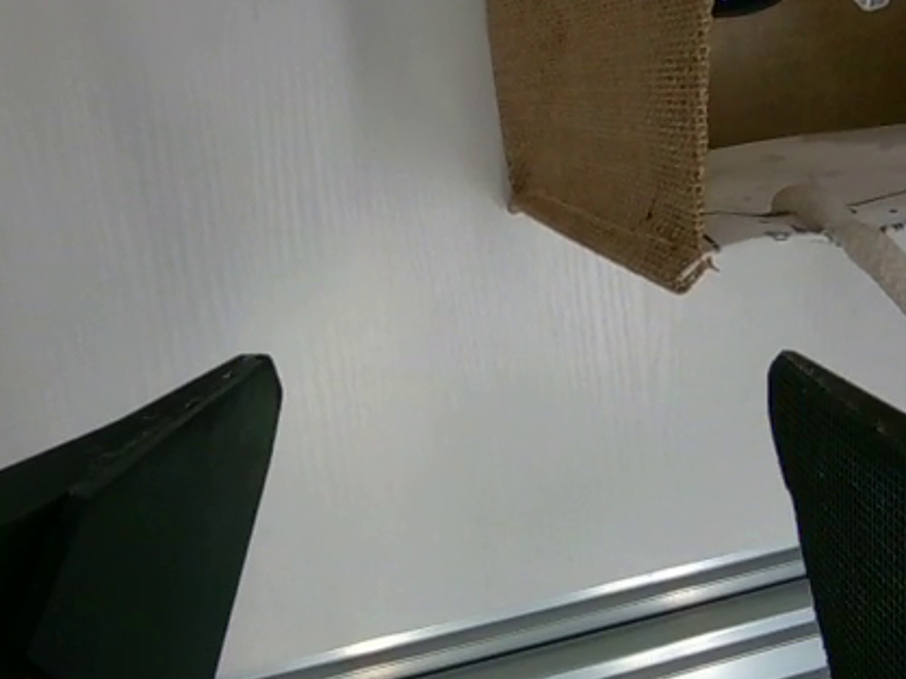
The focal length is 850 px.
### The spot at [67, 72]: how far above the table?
0.0 cm

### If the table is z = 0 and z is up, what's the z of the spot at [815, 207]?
15.1 cm

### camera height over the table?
33.9 cm

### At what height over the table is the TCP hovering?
20.3 cm

